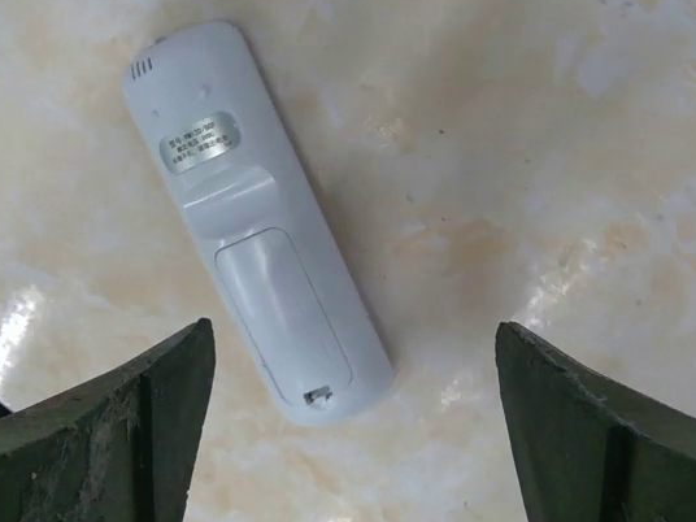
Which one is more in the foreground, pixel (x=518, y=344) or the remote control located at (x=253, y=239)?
Pixel (x=518, y=344)
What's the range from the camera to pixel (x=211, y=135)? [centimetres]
17.7 cm
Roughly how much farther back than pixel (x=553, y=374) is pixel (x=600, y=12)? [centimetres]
6.4 cm
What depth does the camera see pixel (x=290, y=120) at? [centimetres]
19.4 cm
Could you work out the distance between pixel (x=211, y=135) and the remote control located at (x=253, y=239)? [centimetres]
3.5 cm
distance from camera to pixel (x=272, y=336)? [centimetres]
19.0 cm
